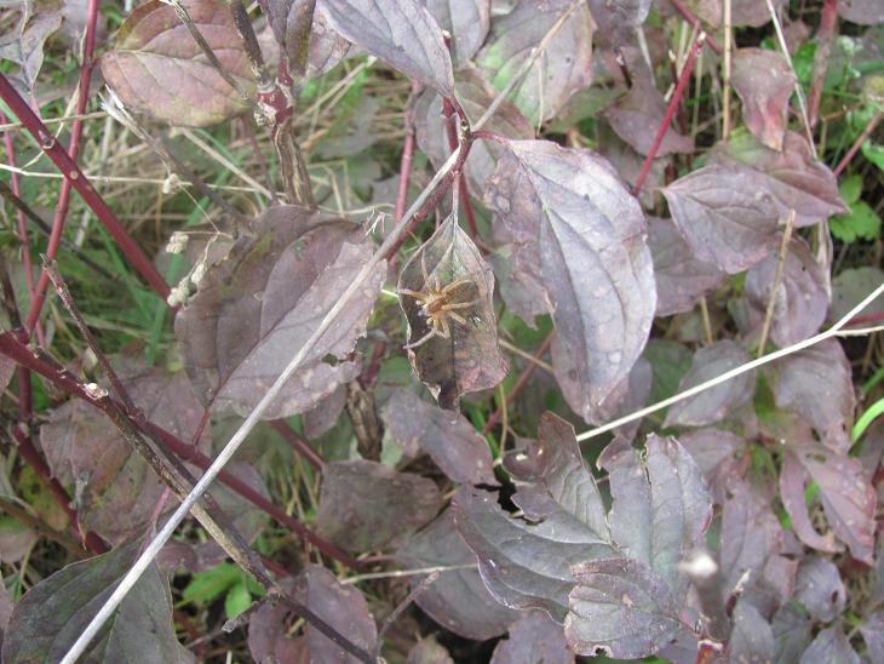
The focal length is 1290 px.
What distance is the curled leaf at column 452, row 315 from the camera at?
Estimated at 33.3 centimetres.

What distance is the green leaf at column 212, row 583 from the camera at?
Roughly 48.2 centimetres.

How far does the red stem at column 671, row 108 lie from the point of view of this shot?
Its depth is about 43.1 centimetres.

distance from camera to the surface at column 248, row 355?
36.5 centimetres, roughly.

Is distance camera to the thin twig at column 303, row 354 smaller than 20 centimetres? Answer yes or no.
No

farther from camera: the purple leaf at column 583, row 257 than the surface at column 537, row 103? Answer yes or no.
No

